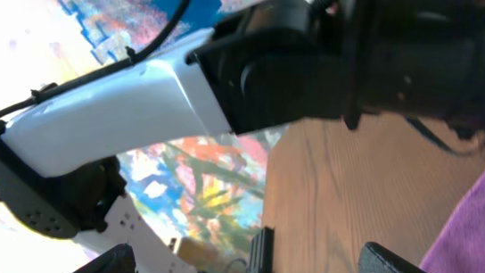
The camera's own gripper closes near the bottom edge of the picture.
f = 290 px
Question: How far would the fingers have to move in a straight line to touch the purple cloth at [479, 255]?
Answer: The fingertips are 24.4cm from the purple cloth at [479, 255].

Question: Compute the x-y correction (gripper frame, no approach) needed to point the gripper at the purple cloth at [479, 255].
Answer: The in-plane displacement from the gripper axis to the purple cloth at [479, 255] amounts to 19.3cm to the right and 9.9cm down.

